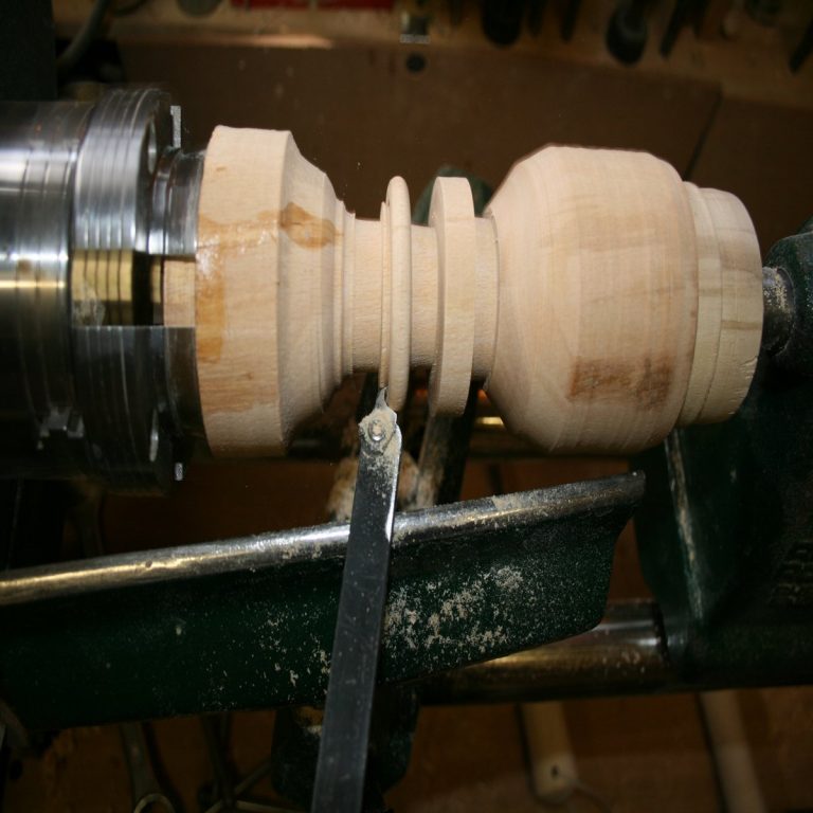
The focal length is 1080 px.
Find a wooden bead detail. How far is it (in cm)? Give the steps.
Position in the image: (454, 294)
Endpoints: (452, 413), (454, 178)
Span in pixels = sqrt((454 - 452)^2 + (413 - 178)^2) = 235 px
Actual span ≈ 7.1 cm
Depth = focal length * actual span / span in pixels = 1080 * 7.1 / 235 = 32.6 cm
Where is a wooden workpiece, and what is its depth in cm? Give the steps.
Position in the image: (470, 296)
Endpoints: (169, 288), (758, 305)
Span in pixels = sqrt((758 - 169)^2 + (305 - 288)^2) = 589 px
Actual span ≈ 17.4 cm
Depth = focal length * actual span / span in pixels = 1080 * 17.4 / 589 = 31.9 cm
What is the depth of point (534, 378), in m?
0.321
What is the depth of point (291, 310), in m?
0.306
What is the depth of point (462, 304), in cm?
31.9
